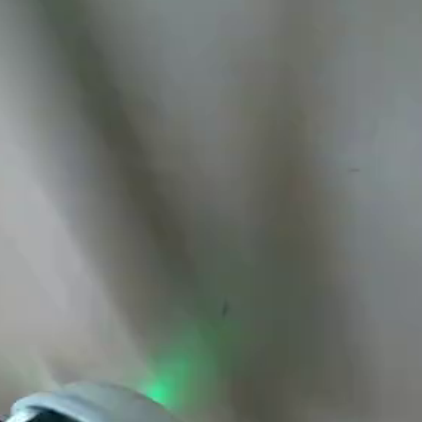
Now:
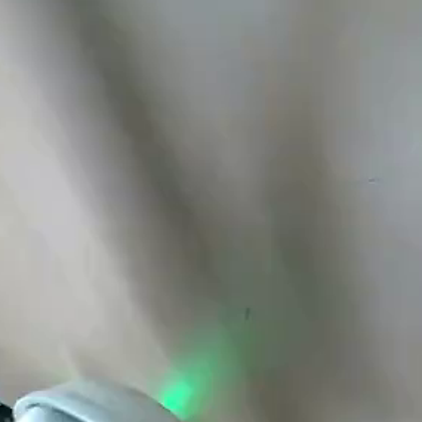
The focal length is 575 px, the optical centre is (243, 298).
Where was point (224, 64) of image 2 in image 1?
[201, 54]
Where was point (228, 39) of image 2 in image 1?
[205, 27]
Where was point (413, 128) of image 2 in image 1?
[394, 118]
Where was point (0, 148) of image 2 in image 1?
out of view
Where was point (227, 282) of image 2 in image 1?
[204, 279]
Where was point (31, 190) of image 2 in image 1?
[3, 186]
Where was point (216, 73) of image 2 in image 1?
[193, 63]
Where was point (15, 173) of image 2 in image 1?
out of view
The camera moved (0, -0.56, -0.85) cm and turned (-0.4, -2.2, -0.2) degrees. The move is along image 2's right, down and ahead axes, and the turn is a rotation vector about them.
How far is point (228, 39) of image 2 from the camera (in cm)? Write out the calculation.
In image 1: (205, 27)
Lens distortion: small
Without the rotation = (205, 27) rotated by (0.4, 2.2, 0.2) degrees = (228, 22)
Disparity in y = 22 − 39 = -17 px
Pixels from centre = 22 − 298 = -276 px
Depth = (focal length × move down − pixels from centre × move ahead) ÷ disparity = (575 × (-0.56) − (-276) × (-0.85)) ÷ (-17) = (-322 − 234.6) ÷ (-17) = -556.6 ÷ (-17) = 32.7 cm
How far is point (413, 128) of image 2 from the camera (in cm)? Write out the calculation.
In image 1: (394, 118)
Lens distortion: small
Without the rotation = (394, 118) rotated by (0.4, 2.2, 0.2) degrees = (419, 112)
Disparity in y = 112 − 128 = -16 px
Pixels from centre = 112 − 298 = -186 px
Depth = (focal length × move down − pixels from centre × move ahead) ÷ disparity = (575 × (-0.56) − (-186) × (-0.85)) ÷ (-16) = (-322 − 158.1) ÷ (-16) = -480.1 ÷ (-16) = 30.0 cm
